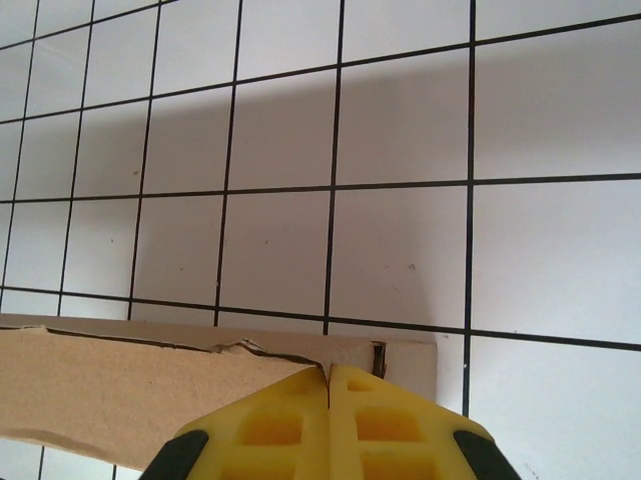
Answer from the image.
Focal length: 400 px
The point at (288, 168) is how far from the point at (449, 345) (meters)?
roughly 0.18m
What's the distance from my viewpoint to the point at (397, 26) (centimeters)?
Somewhere near 30cm.
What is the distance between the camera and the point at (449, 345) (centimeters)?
The point at (449, 345) sits about 26cm away.
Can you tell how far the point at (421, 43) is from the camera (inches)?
It's about 11in away.
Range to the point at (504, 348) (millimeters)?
I'd estimate 249mm.
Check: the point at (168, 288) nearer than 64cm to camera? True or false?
True.
